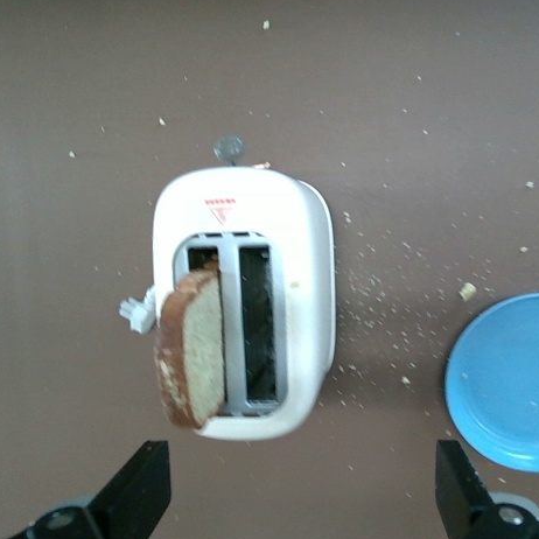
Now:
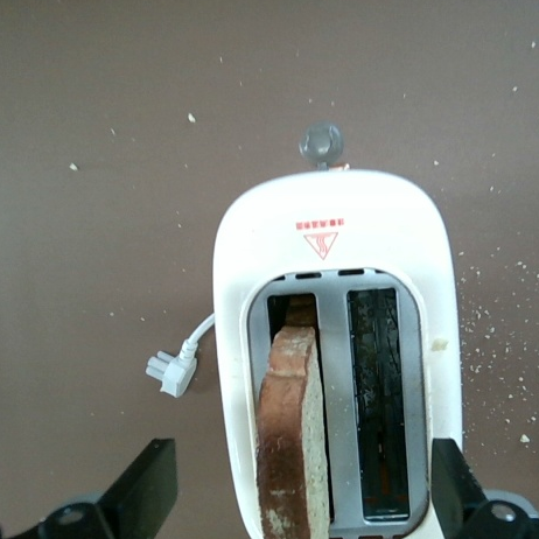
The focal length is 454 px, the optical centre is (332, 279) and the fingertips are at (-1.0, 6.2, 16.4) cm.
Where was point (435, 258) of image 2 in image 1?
[296, 227]
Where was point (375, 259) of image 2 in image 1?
[255, 226]
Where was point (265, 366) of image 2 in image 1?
[175, 288]
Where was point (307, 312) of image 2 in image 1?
[214, 260]
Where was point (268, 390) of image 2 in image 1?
[170, 297]
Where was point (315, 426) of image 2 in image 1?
[206, 328]
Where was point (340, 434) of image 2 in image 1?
[232, 343]
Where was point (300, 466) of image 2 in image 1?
[181, 339]
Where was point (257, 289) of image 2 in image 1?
[180, 243]
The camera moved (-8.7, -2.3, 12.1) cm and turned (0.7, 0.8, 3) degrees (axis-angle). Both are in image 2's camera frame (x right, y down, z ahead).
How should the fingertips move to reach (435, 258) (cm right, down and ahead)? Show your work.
In image 1: (296, 227)
Lens distortion: small
Without the rotation = (296, 227) rotated by (-0.7, -0.8, -3) degrees = (287, 235)
Parallax in x = 287 - 435 = -148 px
Pixels from centre = 287 - 332 = -45 px
Depth = (focal length * move right - pixels from centre * move ahead) / parallax = (454 * (-8.7) - (-45) * 12.1) / (-148) = (-3949.8 - (-544.5)) / (-148) = -3405.3 / (-148) = 23.0 cm
Right of the camera = (x - centre x) * depth / focal length = (435 - 332) * 23.0 / 454 = 5.2 cm
Down from the camera = (y - centre y) * depth / focal length = (258 - 279) * 23.0 / 454 = -1.1 cm
Offset = (right, down, depth) - fingertips = (5.2, -1.1, 23.0) - (-1.0, 6.2, 16.4) = (6.2, -7.3, 6.6) cm
Between the fingers? no
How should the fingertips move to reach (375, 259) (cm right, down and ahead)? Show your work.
In image 1: (255, 226)
Lens distortion: small
Without the rotation = (255, 226) rotated by (-0.7, -0.8, -3) degrees = (246, 236)
Parallax in x = 246 - 375 = -129 px
Pixels from centre = 246 - 332 = -86 px
Depth = (focal length * move right - pixels from centre * move ahead) / parallax = (454 * (-8.7) - (-86) * 12.1) / (-129) = (-3949.8 - (-1040.6)) / (-129) = -2909.2 / (-129) = 22.6 cm
Right of the camera = (x - centre x) * depth / focal length = (375 - 332) * 22.6 / 454 = 2.1 cm
Down from the camera = (y - centre y) * depth / focal length = (259 - 279) * 22.6 / 454 = -1.0 cm
Offset = (right, down, depth) - fingertips = (2.1, -1.0, 22.6) - (-1.0, 6.2, 16.4) = (3.1, -7.2, 6.2) cm
Between the fingers? no
